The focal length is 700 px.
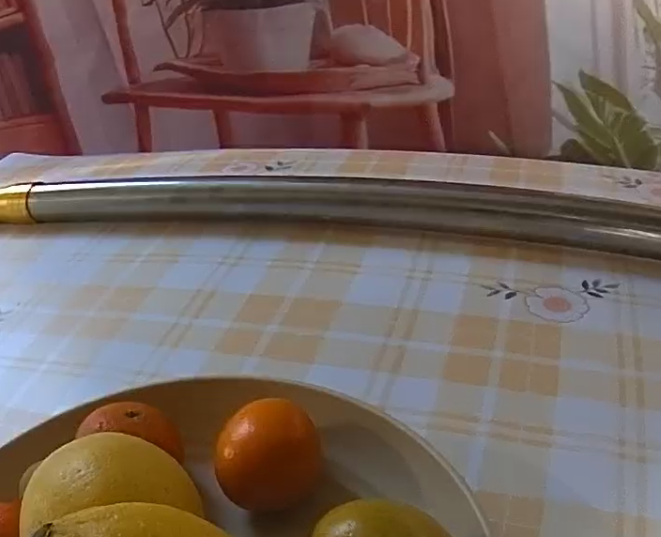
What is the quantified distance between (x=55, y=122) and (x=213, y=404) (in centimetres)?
84.8

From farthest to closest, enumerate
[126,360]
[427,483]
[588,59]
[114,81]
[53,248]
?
1. [114,81]
2. [588,59]
3. [53,248]
4. [126,360]
5. [427,483]

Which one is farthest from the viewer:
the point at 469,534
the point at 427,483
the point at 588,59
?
the point at 588,59

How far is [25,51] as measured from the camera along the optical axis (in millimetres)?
919

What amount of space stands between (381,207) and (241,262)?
0.274ft

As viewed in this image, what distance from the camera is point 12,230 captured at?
47.7 centimetres

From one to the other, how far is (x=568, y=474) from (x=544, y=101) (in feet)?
1.934

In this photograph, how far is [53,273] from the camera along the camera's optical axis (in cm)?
40.8

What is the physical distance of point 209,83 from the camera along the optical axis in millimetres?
875

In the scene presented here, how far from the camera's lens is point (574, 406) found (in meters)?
0.266

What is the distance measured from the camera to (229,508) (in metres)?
0.228

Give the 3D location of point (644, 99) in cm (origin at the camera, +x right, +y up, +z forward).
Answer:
(34.1, 19.4, 68.9)

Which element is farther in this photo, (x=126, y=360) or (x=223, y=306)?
(x=223, y=306)

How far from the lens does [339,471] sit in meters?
0.232

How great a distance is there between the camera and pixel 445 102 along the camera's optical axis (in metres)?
0.788

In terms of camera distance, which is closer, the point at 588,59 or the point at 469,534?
the point at 469,534

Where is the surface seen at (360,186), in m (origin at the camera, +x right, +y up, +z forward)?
(0.017, 0.046, 0.395)

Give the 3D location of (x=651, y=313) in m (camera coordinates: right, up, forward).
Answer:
(0.155, -0.013, 0.314)

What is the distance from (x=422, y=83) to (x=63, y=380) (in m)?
0.591

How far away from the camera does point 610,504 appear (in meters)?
0.222

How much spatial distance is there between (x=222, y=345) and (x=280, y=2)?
0.577 m

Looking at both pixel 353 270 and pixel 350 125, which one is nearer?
pixel 353 270

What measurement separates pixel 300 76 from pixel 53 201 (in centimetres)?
43.7
